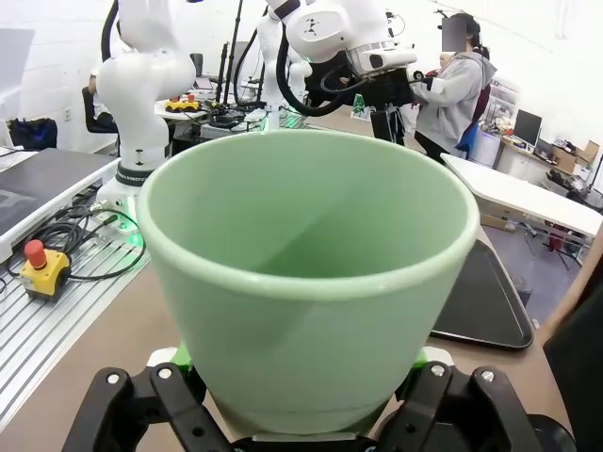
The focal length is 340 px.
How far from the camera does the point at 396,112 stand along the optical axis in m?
0.56

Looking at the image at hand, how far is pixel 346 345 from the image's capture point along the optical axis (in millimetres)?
61

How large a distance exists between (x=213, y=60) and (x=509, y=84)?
12.427ft

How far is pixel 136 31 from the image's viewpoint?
1.829 ft

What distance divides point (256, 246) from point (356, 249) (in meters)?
0.04

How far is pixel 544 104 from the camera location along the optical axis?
3.48m

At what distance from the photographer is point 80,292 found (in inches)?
21.15

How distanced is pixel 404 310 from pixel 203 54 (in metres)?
4.40

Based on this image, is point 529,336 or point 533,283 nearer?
point 529,336

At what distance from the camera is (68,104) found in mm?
2385

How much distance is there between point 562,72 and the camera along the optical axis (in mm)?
3176

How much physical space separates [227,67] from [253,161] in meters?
2.19

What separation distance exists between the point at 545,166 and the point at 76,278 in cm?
402.3

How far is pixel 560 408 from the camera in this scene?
0.31 meters

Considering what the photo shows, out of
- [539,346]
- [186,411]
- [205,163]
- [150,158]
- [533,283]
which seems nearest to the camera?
[186,411]

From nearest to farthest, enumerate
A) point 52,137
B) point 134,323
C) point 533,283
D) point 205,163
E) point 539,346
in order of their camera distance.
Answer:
point 205,163, point 134,323, point 539,346, point 52,137, point 533,283

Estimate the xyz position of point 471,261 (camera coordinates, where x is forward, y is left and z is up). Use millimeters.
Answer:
(613, -330, -54)

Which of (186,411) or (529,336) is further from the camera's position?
(529,336)

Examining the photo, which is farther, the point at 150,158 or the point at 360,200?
the point at 150,158

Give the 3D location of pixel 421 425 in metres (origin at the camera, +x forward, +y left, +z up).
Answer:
(0.073, -0.030, -0.048)

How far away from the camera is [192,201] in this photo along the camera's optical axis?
0.10m

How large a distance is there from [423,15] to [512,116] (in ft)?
5.80

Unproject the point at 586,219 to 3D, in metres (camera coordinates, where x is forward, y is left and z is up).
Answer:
(1.201, -1.325, 0.066)
